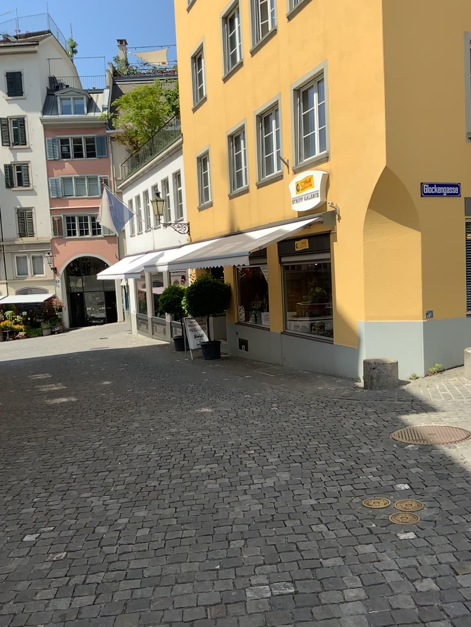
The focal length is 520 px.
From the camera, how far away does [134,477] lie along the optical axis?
4.45 metres

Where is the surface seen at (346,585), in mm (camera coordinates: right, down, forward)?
(531, 1330, 2537)

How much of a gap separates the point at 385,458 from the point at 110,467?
2433 mm

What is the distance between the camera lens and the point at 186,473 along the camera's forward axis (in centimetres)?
445

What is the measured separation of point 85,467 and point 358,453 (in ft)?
8.10

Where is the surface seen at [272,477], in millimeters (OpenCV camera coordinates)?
(284, 1316, 4141)

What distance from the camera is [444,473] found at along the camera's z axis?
13.1 feet

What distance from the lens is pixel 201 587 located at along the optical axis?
104 inches

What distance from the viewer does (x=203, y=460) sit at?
186 inches

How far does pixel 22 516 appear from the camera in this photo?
12.4 feet

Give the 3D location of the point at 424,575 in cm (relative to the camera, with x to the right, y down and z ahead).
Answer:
(92, 129, 255)

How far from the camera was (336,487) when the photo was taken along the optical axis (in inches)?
151

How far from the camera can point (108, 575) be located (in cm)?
286

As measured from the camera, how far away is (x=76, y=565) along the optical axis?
3.00 meters
